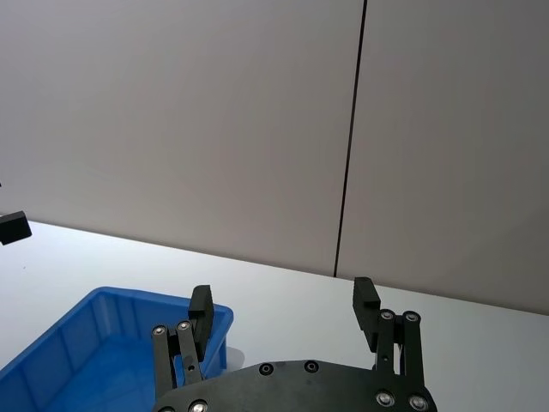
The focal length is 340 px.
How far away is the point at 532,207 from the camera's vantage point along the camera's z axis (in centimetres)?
43.9

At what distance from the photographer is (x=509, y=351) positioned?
0.42 metres

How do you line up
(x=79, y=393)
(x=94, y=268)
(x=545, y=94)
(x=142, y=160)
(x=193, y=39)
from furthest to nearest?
(x=142, y=160) → (x=94, y=268) → (x=193, y=39) → (x=545, y=94) → (x=79, y=393)

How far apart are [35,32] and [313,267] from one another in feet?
2.05

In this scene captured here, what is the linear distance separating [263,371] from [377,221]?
0.44 metres

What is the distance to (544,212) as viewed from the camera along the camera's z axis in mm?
437

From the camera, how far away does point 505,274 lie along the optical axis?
482 millimetres

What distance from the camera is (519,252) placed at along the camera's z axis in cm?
46.5

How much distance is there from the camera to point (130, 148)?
0.60m

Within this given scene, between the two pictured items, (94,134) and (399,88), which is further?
(94,134)

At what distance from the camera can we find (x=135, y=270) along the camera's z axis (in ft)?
1.84

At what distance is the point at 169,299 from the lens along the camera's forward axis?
391 mm

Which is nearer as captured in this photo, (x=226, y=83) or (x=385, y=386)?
(x=385, y=386)

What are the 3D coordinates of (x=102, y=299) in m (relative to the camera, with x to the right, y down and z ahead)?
(-0.204, 0.112, 0.403)

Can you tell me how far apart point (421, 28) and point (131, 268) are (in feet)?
1.80

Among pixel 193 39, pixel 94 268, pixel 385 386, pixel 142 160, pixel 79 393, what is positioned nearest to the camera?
pixel 385 386

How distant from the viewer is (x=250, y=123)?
52.0cm

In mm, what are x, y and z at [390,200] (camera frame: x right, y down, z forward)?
(175, -9, 496)

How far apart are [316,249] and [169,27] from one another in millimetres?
415

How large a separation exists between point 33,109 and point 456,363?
0.81 meters

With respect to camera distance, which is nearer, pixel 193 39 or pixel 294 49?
pixel 294 49

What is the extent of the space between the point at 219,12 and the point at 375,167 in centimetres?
31.3

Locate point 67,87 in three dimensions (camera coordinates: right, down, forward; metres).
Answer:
(-0.363, -0.211, 0.595)
